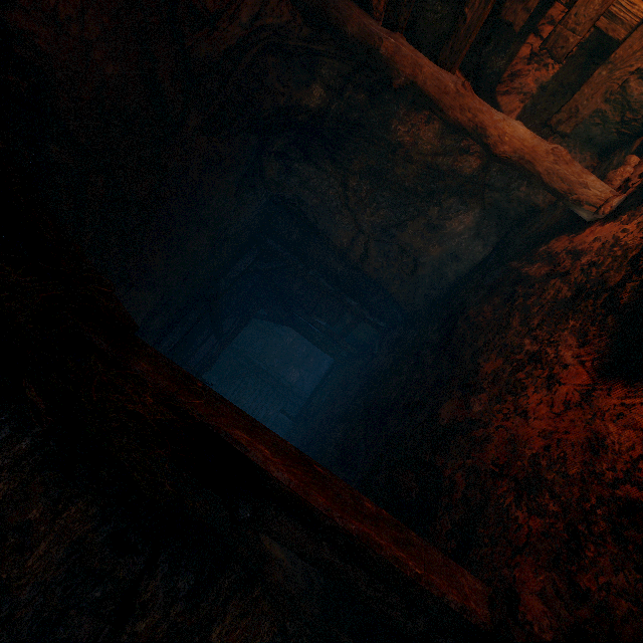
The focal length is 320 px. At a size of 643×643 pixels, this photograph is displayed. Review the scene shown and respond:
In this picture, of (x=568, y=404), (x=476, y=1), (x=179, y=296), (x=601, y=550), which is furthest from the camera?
(x=179, y=296)

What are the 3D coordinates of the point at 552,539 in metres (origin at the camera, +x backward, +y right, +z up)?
(-1.75, 1.25, -1.18)

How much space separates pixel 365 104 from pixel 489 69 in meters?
1.57

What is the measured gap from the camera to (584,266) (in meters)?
3.16

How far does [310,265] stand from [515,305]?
598cm

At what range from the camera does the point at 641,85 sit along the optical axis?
324 centimetres

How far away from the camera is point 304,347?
56.1ft

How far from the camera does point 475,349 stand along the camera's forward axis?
3.81m

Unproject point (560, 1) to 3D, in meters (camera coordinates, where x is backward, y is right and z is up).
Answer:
(-2.72, 2.02, 2.71)

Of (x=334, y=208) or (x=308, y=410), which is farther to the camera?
(x=308, y=410)

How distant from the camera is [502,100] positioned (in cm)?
395

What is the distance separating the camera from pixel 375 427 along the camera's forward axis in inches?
209

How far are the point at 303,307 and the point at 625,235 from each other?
9.02 meters

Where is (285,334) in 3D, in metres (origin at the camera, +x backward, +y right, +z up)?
(-16.91, -1.88, -0.66)

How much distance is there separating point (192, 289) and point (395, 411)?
5.25m

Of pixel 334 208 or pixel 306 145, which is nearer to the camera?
pixel 306 145

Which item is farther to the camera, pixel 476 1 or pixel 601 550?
pixel 476 1

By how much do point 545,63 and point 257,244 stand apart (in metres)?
6.39

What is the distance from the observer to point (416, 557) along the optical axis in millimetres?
1712

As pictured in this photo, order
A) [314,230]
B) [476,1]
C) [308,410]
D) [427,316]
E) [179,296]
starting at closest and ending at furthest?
[476,1], [427,316], [179,296], [314,230], [308,410]

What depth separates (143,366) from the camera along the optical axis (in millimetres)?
1690

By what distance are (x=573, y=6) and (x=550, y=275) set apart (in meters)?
2.32

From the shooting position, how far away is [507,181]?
4684mm
